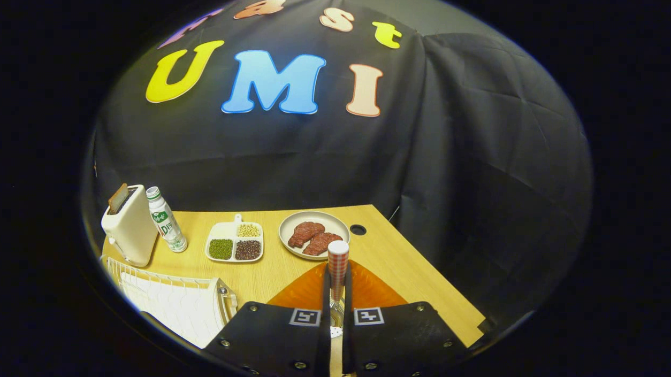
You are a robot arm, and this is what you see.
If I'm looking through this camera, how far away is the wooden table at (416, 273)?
From the lens, the wooden table at (416, 273) is about 37.7 centimetres away.
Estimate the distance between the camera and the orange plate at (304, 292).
The orange plate at (304, 292) lies at roughly 8.9 centimetres from the camera.
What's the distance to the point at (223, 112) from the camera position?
The point at (223, 112) appears at a camera distance of 46.5 centimetres.
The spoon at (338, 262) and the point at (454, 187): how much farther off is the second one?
The front-to-back separation from the spoon at (338, 262) back to the point at (454, 187) is 57.7 centimetres.
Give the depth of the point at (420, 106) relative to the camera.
The point at (420, 106) has a depth from the camera of 75.7 centimetres.
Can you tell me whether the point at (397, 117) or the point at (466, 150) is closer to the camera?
Of the point at (397, 117) and the point at (466, 150), nearest the camera position is the point at (466, 150).
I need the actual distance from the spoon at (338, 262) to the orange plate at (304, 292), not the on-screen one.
Measured point to point, the spoon at (338, 262) and the orange plate at (304, 292) are 3.2 centimetres apart.
